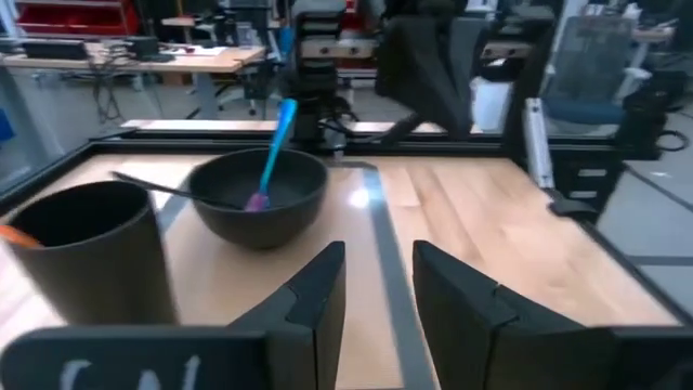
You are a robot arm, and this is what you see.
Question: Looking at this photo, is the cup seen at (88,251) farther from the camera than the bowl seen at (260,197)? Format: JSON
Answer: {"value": false}

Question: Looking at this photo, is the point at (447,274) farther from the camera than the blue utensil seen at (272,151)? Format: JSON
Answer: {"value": false}

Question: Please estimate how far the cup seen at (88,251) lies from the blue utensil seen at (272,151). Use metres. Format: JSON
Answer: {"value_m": 0.277}

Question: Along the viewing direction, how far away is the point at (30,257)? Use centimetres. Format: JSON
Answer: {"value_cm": 18.2}

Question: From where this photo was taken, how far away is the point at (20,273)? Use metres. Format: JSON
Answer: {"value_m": 0.351}

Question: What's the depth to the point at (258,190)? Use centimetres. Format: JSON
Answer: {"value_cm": 45.3}

